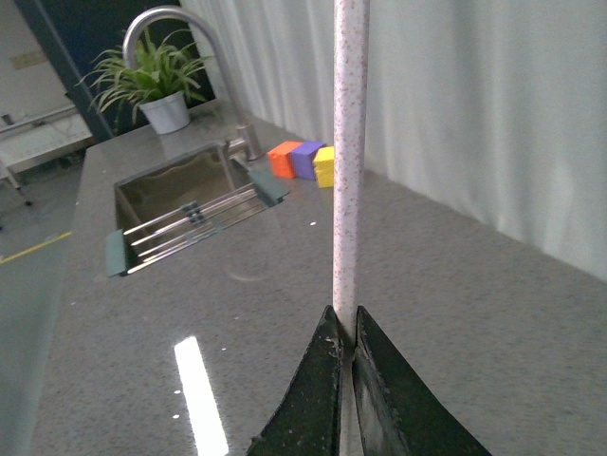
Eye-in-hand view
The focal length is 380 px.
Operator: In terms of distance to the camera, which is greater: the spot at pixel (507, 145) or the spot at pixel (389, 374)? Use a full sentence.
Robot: Out of the spot at pixel (507, 145) and the spot at pixel (389, 374), the one further from the camera is the spot at pixel (507, 145).
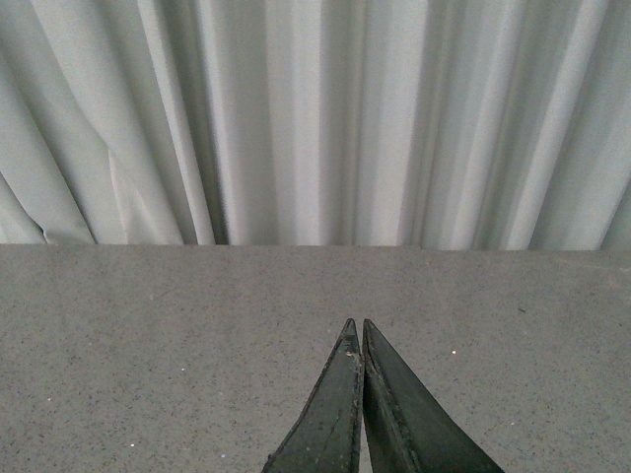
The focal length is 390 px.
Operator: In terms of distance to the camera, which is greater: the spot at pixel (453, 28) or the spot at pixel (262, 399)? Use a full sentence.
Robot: Out of the spot at pixel (453, 28) and the spot at pixel (262, 399), the one further from the camera is the spot at pixel (453, 28).
